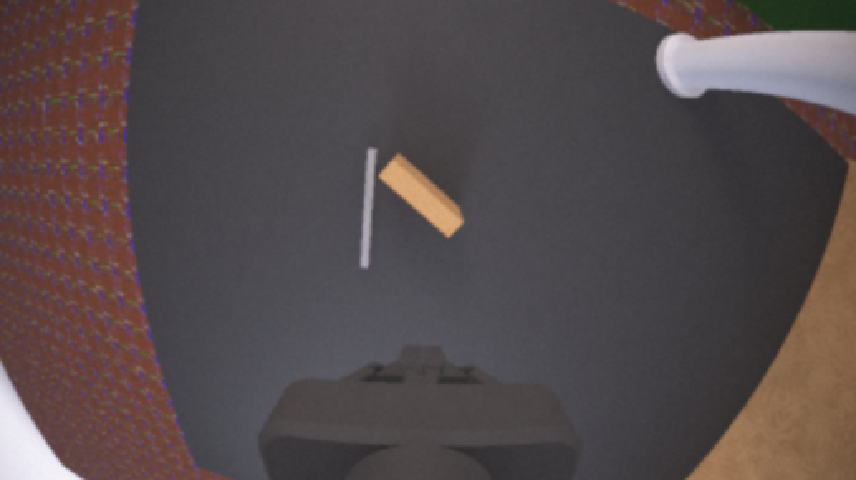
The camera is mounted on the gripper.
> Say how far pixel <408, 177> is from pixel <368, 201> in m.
0.085
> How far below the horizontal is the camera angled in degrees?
70
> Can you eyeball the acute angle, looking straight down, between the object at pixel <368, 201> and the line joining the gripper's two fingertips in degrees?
85
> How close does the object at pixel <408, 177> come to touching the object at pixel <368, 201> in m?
0.012
